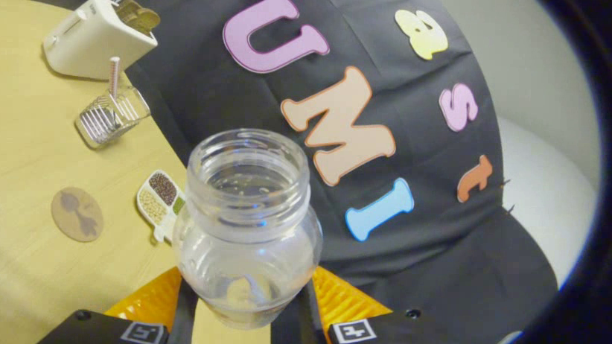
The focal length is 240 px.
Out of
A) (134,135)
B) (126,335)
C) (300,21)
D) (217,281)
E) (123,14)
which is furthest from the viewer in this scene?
(300,21)

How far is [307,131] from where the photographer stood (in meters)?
0.78

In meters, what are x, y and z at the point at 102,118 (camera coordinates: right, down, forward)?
(-0.322, -0.104, 0.285)

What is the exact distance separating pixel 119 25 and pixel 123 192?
1.154 feet

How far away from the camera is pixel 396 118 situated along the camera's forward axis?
790 millimetres

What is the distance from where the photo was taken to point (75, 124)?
0.27 meters

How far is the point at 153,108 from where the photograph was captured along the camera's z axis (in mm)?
714

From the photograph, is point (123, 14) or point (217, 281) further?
point (123, 14)

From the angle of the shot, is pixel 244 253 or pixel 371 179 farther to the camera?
pixel 371 179

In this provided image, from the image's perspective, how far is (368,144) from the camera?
0.80 meters

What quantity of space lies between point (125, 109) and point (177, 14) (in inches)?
26.45

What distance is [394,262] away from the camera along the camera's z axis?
914mm

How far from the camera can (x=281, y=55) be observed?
711 millimetres

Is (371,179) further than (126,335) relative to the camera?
Yes

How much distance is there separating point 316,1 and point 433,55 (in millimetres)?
484

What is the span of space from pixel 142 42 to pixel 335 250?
3.139 ft

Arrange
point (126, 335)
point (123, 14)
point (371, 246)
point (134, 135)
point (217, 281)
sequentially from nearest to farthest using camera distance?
point (126, 335) → point (217, 281) → point (123, 14) → point (134, 135) → point (371, 246)

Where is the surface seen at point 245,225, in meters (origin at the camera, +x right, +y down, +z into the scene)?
(-0.018, 0.020, 0.073)

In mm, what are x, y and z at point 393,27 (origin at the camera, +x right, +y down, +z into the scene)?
(361, -589, 704)

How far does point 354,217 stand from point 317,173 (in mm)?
233

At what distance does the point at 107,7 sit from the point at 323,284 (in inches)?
22.35

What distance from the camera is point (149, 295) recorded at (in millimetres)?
83

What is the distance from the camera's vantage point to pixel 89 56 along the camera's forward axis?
0.27 metres
